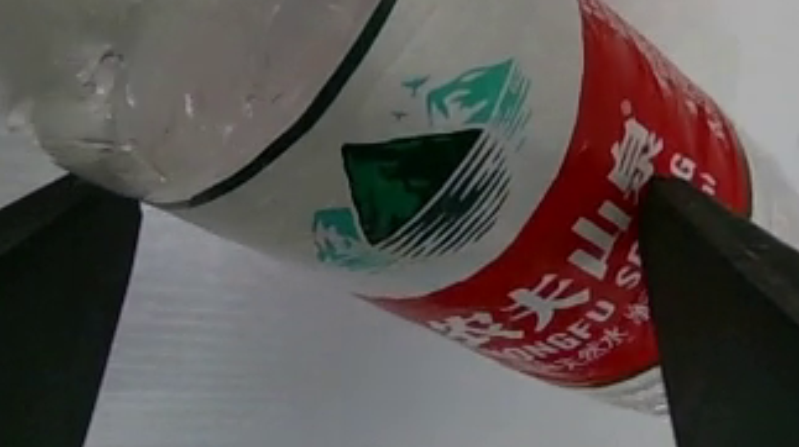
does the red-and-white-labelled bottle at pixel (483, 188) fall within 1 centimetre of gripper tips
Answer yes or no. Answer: No.
